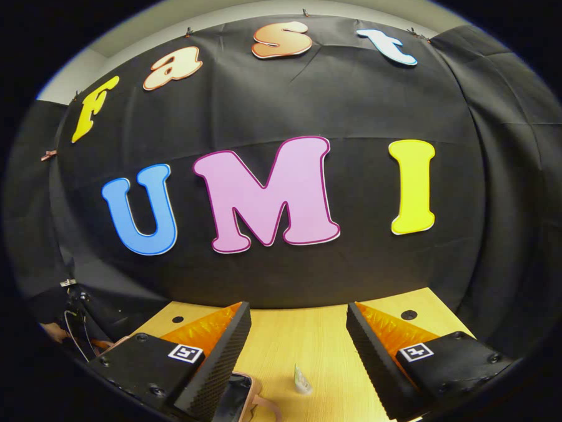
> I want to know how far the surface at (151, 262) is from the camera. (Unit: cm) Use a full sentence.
The estimated depth of the surface at (151, 262) from the camera is 60 cm.
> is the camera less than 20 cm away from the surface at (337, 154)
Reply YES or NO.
NO
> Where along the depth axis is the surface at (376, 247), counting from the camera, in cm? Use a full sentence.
The distance from the camera to the surface at (376, 247) comes out to 52 cm.
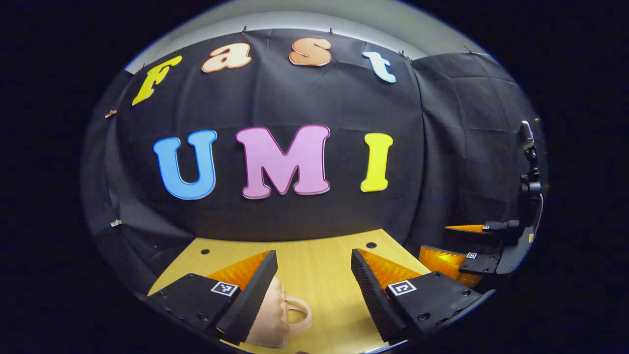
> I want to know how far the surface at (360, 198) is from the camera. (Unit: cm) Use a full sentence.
The estimated depth of the surface at (360, 198) from the camera is 61 cm.
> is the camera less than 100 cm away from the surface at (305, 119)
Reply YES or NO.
YES
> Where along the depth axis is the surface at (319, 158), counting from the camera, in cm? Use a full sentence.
The distance from the camera to the surface at (319, 158) comes out to 54 cm.
